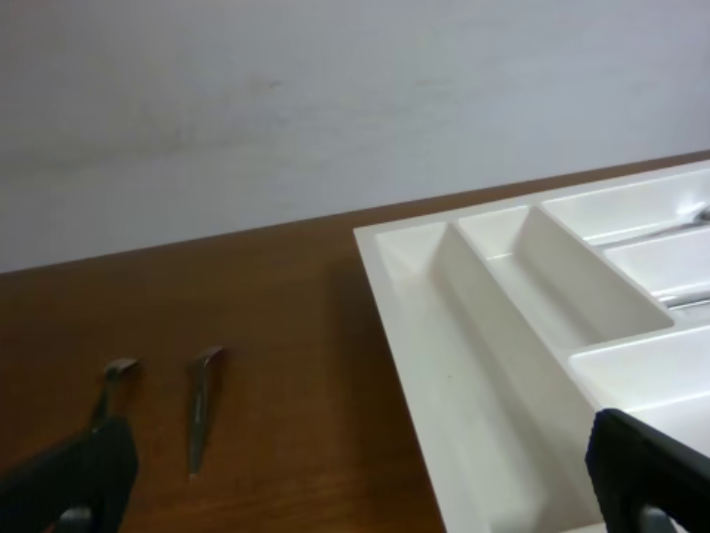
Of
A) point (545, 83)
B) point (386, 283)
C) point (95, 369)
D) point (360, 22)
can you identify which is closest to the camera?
point (386, 283)

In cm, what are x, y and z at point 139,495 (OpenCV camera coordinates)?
(-13.0, 13.8, 29.1)

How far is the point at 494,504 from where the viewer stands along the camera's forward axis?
25.3cm

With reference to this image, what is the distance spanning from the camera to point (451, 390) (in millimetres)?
327

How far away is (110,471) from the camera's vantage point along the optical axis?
0.287 ft

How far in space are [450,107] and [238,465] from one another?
0.453m

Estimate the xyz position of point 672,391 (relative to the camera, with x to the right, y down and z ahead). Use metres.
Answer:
(0.193, 0.076, 0.284)

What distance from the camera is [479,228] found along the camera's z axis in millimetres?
452

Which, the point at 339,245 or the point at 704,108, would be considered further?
the point at 704,108

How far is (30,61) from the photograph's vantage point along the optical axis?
50.3 centimetres

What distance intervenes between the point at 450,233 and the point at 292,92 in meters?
0.249

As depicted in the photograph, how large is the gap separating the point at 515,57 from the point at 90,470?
1.940ft

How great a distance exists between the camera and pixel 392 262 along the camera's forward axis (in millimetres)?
448

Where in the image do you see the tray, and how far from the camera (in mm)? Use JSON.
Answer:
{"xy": [453, 356], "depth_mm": 356}

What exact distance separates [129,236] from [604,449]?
60.6cm

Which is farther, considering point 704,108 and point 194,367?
point 704,108

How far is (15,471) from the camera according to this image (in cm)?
7.0

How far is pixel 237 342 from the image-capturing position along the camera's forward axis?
408 mm
